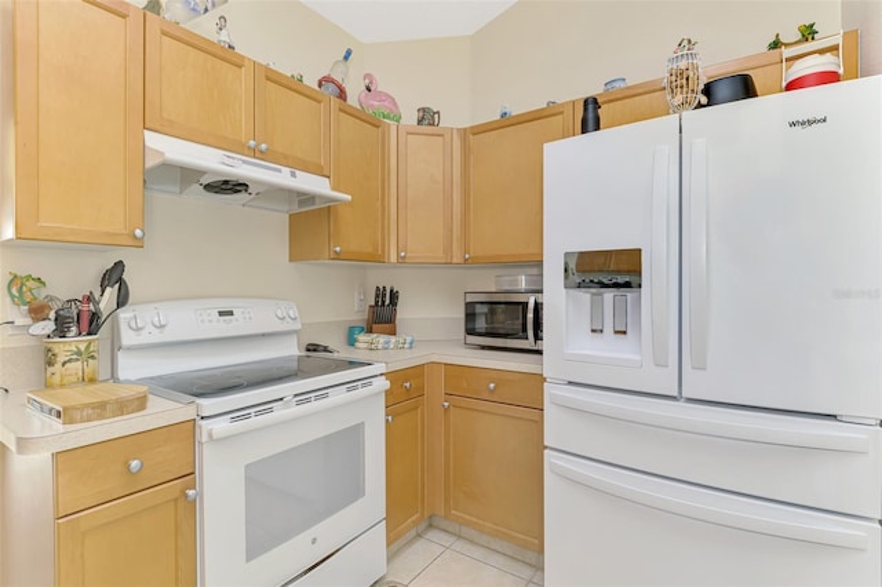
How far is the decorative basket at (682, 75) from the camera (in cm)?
143.5
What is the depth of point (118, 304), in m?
1.525
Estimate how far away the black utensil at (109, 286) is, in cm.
148.1
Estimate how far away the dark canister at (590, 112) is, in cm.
163.8
